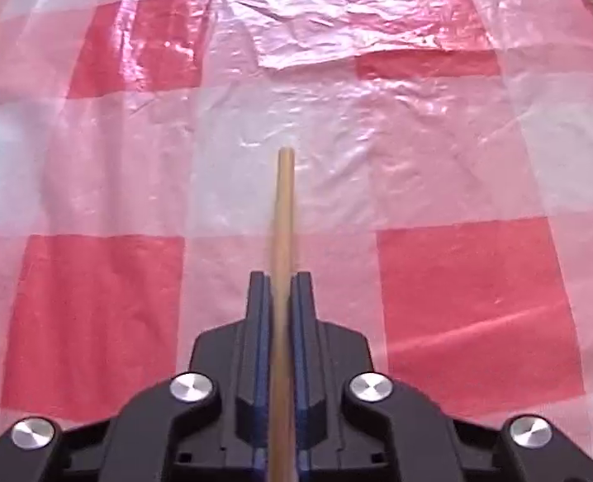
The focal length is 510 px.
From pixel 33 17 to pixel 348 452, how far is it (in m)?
0.22

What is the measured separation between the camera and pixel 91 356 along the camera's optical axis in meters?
0.13

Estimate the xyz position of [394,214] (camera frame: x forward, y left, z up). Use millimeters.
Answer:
(146, -28, 7)

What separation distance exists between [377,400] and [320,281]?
0.06m

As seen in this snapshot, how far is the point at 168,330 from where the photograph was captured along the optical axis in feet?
0.44

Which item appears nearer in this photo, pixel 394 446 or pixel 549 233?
pixel 394 446

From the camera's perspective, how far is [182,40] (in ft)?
0.59

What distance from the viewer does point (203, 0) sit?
18.9 cm

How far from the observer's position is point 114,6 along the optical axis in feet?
0.62

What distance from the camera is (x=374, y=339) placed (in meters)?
0.13

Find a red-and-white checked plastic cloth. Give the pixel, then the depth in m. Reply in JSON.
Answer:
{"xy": [282, 25], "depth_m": 0.181}

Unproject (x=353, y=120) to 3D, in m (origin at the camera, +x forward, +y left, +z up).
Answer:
(0.161, -0.019, 0.039)

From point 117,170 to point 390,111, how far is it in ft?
0.30

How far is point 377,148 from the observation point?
156 millimetres

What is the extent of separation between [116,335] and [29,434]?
6.6 centimetres

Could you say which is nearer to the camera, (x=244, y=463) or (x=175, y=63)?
(x=244, y=463)

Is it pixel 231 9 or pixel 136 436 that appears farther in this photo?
pixel 231 9

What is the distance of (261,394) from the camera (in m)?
0.09
